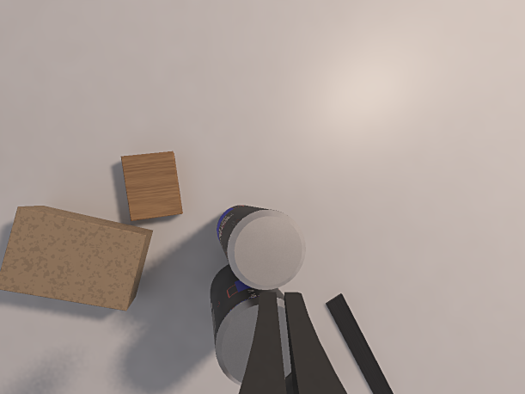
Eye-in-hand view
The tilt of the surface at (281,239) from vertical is 90 deg.
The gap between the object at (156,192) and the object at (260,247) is 38 mm.
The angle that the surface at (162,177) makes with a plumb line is 90 deg.
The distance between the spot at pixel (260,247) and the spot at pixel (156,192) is 146 mm.
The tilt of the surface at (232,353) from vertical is 90 deg.
